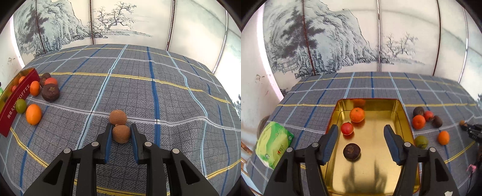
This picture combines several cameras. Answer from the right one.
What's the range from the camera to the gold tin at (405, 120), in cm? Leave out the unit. 20.0
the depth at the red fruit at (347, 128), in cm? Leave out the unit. 20.7
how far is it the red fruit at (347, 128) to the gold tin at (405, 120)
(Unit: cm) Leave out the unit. 13.7
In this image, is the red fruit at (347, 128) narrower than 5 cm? Yes
